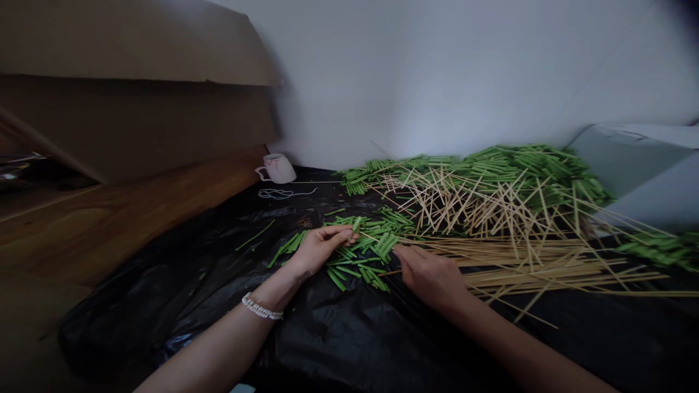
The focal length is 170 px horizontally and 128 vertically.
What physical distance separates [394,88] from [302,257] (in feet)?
1.766

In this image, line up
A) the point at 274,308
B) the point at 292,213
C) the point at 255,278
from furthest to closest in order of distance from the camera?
the point at 292,213 → the point at 255,278 → the point at 274,308

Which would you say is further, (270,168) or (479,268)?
(270,168)

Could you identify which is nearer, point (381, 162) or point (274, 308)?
point (274, 308)

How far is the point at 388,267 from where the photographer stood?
0.307 metres

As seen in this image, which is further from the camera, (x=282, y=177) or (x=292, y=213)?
(x=282, y=177)

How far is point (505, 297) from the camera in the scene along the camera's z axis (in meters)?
0.251

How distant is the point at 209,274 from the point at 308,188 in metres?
0.376

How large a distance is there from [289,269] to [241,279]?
0.440 ft

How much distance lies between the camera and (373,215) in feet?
1.422

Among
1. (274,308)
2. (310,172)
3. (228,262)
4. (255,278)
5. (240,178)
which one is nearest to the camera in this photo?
(274,308)

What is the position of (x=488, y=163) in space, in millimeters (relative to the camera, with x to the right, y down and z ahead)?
(280, -100, 359)

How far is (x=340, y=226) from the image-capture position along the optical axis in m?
0.309

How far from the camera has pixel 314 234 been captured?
0.963 feet

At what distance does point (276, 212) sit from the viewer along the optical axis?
47.0cm

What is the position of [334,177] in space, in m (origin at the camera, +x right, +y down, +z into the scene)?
(-0.079, -0.103, 0.627)

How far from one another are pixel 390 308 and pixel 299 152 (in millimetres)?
643

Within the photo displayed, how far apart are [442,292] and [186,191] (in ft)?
1.847

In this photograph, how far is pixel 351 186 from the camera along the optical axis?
0.543 meters

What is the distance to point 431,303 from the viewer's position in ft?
0.699

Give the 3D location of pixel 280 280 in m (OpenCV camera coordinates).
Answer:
(-0.105, 0.150, 0.236)

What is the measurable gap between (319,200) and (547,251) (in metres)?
0.521

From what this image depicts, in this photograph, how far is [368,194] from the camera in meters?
0.524
